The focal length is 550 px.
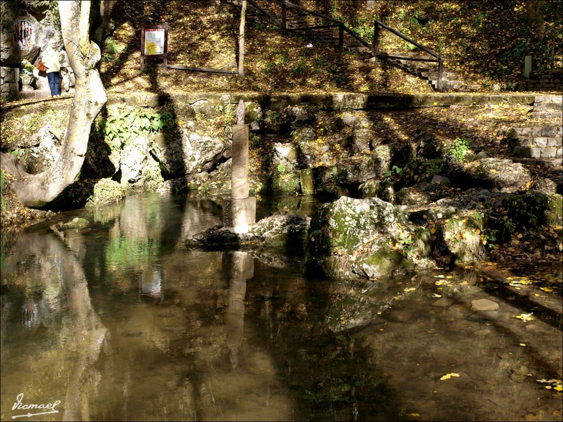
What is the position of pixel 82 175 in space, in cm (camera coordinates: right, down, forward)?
(-549, -99, 1524)

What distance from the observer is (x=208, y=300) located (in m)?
7.55

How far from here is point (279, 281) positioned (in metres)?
8.38

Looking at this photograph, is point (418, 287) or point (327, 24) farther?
point (327, 24)

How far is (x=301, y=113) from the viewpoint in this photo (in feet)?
55.6

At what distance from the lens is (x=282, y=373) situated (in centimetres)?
551

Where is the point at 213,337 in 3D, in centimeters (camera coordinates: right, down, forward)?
(-78, 146, 636)

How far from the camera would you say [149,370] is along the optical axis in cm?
559

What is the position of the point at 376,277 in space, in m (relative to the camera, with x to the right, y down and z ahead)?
(1.43, 1.00, 8.30)

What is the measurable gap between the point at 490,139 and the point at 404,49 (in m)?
8.09

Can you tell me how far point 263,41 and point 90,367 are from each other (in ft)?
56.4

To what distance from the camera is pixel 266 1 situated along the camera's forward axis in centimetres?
2381

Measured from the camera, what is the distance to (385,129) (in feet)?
52.7

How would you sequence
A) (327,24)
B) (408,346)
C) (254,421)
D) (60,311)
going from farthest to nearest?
(327,24) > (60,311) > (408,346) > (254,421)

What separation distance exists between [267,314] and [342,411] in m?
2.36

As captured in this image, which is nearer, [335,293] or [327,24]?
[335,293]

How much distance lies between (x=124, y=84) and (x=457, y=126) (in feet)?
34.9

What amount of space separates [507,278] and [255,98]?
10981 millimetres

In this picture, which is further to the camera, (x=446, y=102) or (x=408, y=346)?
(x=446, y=102)

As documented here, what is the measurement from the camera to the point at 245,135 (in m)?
10.6

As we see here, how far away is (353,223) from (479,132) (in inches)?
271

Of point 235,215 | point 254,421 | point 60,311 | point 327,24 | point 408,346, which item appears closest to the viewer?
point 254,421

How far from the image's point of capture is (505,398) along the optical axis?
4910 millimetres
